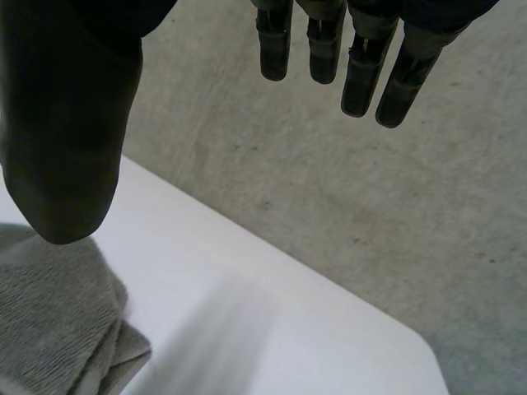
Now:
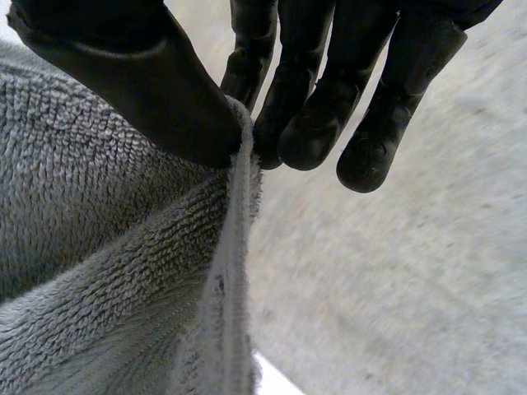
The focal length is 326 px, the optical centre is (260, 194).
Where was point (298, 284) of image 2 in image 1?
[292, 173]
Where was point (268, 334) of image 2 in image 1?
[268, 221]
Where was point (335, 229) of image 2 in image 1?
[322, 119]
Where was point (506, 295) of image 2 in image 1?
[466, 158]
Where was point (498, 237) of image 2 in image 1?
[462, 110]
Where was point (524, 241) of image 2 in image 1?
[483, 111]
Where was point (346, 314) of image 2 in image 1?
[335, 193]
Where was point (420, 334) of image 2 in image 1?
[397, 200]
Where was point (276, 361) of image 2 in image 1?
[276, 242]
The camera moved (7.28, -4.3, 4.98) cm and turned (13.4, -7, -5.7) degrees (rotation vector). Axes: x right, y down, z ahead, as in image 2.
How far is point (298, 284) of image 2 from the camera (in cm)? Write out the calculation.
Same point in image 1: (292, 173)
Lens distortion: small
Without the rotation = (292, 173) rotated by (-13.4, 7, 5.7) degrees = (332, 256)
Shift in x = 332 − 298 = 34 px
Pixels from centre = 332 − 260 = 72 px
Depth = (focal length × move right − pixels from centre × move ahead) ÷ shift = (326 × 7.28 − 72 × 4.98) ÷ 34 = (2373.28 − 358.56) ÷ 34 = 2014.72 ÷ 34 = 59.3 cm
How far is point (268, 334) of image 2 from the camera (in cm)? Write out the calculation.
Same point in image 1: (268, 221)
Lens distortion: small
Without the rotation = (268, 221) rotated by (-13.4, 7, 5.7) degrees = (303, 304)
Shift in x = 303 − 268 = 35 px
Pixels from centre = 303 − 260 = 43 px
Depth = (focal length × move right − pixels from centre × move ahead) ÷ shift = (326 × 7.28 − 43 × 4.98) ÷ 35 = (2373.28 − 214.14) ÷ 35 = 2159.14 ÷ 35 = 61.7 cm
